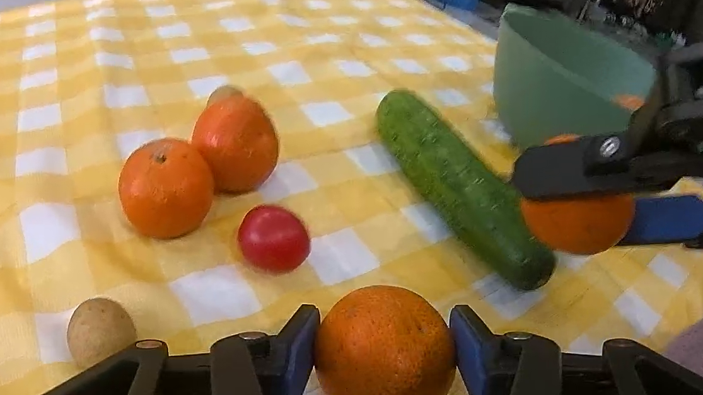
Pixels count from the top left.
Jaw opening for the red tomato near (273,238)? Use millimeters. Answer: 30 mm
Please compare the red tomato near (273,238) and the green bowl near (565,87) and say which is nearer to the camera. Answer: The red tomato
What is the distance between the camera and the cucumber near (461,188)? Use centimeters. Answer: 23 cm
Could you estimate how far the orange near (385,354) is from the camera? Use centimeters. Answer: 12 cm
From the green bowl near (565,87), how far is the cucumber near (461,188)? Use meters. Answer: 0.10 m
